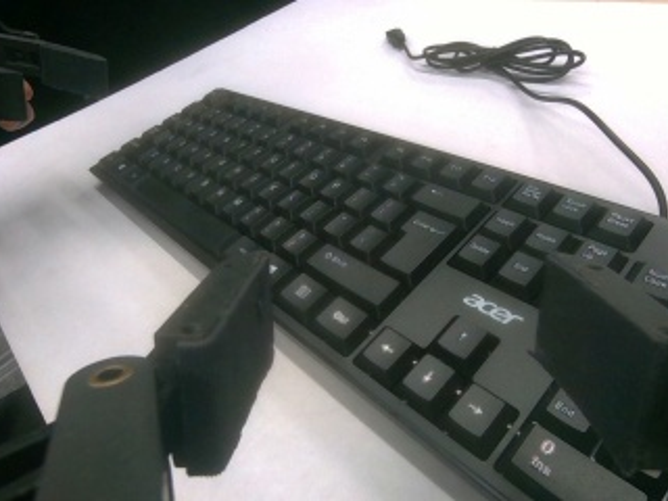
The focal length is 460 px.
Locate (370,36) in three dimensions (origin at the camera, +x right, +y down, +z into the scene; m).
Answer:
(0.038, -0.219, 0.461)

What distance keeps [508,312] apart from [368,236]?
0.233 ft

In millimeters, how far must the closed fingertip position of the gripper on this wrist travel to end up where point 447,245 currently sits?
87

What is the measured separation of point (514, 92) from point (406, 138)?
8.5cm

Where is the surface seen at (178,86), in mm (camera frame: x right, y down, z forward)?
(-164, -174, 491)

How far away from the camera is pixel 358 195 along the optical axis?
230 mm

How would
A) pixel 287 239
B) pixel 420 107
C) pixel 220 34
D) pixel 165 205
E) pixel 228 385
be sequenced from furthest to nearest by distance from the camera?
pixel 220 34 → pixel 420 107 → pixel 165 205 → pixel 287 239 → pixel 228 385

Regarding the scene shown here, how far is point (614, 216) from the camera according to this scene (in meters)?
0.173

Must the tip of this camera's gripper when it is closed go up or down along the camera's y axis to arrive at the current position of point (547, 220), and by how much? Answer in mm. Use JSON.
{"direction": "up", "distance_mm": 19}

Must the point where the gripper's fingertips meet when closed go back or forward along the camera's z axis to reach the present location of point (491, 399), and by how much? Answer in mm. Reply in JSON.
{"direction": "forward", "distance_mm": 27}

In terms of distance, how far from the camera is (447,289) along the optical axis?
0.177 m

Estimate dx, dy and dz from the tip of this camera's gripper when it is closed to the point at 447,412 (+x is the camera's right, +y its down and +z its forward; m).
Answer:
(0.020, 0.045, 0.030)

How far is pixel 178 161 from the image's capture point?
0.314 metres

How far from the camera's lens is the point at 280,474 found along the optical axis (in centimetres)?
16.0

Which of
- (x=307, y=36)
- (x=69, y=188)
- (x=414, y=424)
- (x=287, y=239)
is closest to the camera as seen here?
(x=414, y=424)

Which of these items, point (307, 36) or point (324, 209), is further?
point (307, 36)

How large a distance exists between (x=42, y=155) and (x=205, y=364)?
0.460m

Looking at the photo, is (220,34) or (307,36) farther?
(220,34)

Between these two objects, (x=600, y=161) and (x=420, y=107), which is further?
(x=420, y=107)

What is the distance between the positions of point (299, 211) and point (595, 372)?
18.0cm

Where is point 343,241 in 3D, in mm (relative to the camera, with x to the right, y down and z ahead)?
(5, -4, 212)

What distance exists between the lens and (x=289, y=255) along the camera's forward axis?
21.6 centimetres

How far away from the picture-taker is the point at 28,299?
10.94 inches

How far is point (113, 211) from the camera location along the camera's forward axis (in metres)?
0.329

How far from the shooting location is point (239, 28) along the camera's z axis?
2.091ft

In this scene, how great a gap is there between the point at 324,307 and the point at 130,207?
0.656ft

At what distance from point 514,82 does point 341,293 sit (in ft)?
0.710
